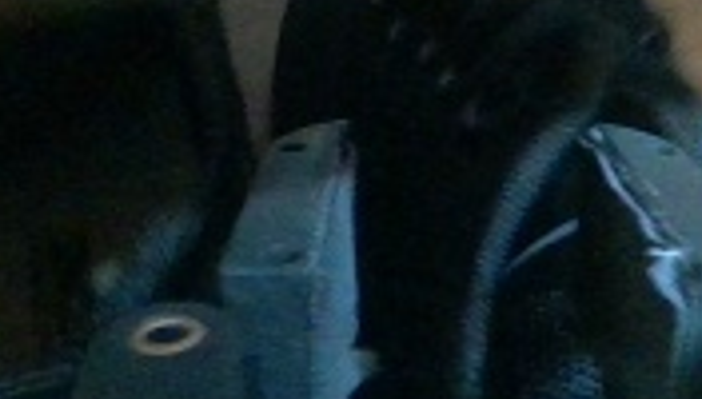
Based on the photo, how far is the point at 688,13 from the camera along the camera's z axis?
262 mm

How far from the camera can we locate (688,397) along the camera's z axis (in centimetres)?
7.7

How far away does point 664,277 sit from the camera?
7.8 centimetres

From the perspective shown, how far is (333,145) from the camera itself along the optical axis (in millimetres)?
101

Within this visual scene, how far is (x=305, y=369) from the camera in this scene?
3.06 inches

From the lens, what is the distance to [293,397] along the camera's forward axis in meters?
0.078

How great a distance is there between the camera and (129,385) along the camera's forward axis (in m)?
0.068

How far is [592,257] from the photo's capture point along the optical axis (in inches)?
3.72
